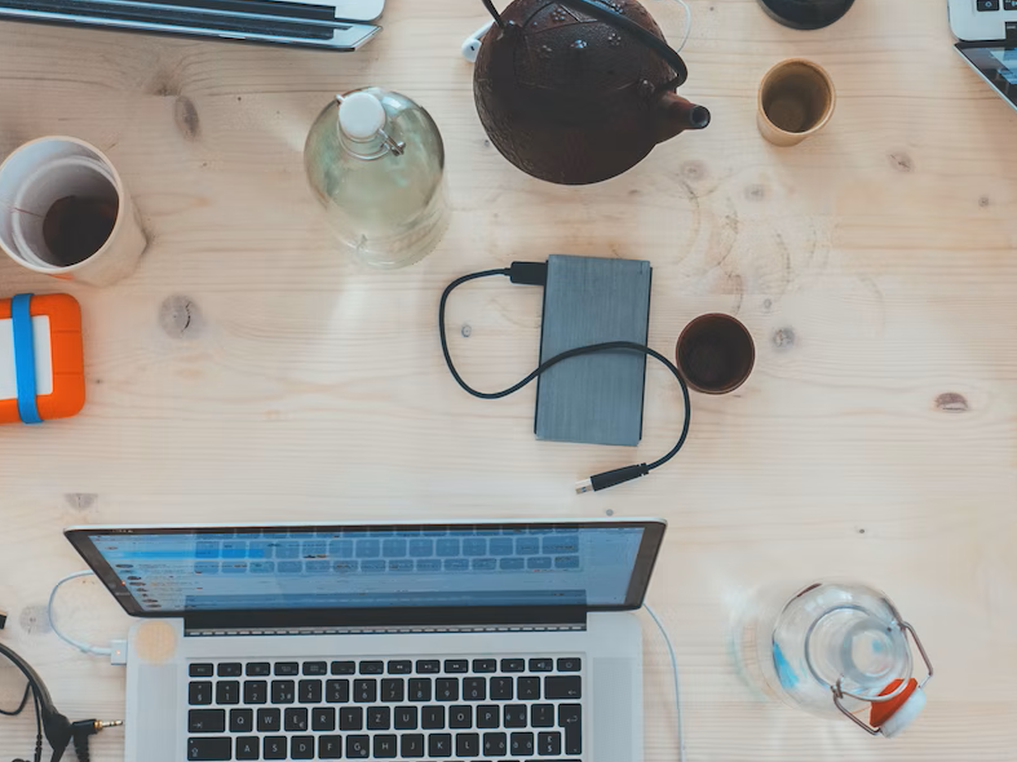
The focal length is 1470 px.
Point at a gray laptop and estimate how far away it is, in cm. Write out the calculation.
Pixel: (381, 753)
Opposite edges: (127, 761), (641, 748)
Span in the image = √((641 − 127)² + (761 − 748)²) = 514 px
Actual span ≈ 35.2 cm
Depth = focal length × actual span / span in the image = 1470 × 35.2 / 514 = 100.7 cm
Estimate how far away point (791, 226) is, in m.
1.084
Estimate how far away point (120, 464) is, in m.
1.055
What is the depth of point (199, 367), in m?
1.066
